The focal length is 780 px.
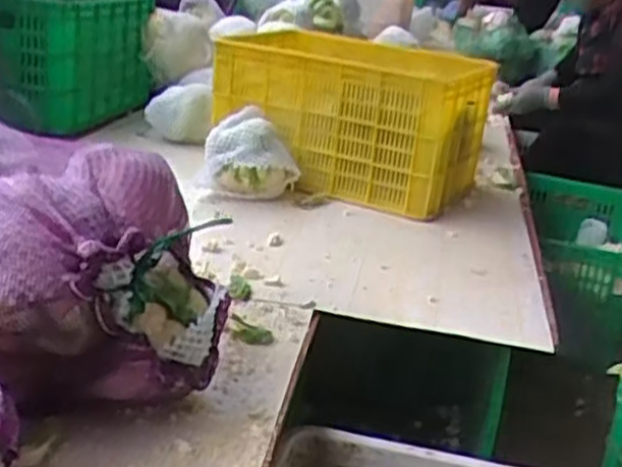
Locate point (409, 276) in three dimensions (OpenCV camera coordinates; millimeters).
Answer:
(157, 69, 1239)

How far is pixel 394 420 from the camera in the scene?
1.542 m

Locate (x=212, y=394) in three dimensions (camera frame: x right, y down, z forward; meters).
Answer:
(-0.114, 0.186, 0.915)

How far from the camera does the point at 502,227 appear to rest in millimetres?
1620

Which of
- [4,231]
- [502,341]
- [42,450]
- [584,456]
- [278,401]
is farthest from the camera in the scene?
[584,456]

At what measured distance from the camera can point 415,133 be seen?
1.489m

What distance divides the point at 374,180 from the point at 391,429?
0.499 meters

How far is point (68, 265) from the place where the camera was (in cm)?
71.2

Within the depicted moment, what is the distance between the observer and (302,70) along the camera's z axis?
158.7cm

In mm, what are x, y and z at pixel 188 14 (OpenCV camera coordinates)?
(-347, -623, 2256)

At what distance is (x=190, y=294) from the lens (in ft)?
2.789

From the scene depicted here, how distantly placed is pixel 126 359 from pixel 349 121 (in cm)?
86.6

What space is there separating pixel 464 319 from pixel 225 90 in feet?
2.790

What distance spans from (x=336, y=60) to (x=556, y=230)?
3.765 ft

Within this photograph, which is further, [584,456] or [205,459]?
[584,456]

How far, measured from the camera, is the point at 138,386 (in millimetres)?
797

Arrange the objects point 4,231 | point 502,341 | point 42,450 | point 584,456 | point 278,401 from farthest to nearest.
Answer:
point 584,456
point 502,341
point 278,401
point 42,450
point 4,231

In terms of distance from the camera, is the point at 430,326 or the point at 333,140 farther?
the point at 333,140

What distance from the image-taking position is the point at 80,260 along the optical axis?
71.6 centimetres

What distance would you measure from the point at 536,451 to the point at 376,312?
0.588m

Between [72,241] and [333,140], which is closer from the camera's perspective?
[72,241]

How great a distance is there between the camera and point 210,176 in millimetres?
1534

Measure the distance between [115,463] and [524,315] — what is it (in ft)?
2.215
